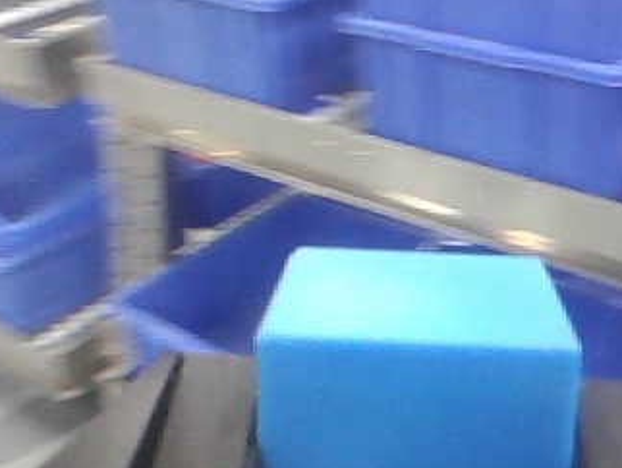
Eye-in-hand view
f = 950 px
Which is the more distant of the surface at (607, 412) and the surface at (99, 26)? surface at (99, 26)
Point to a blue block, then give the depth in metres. (416, 393), 0.10 m
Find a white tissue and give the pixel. No white tissue visible.
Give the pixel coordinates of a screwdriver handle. Not in the image.
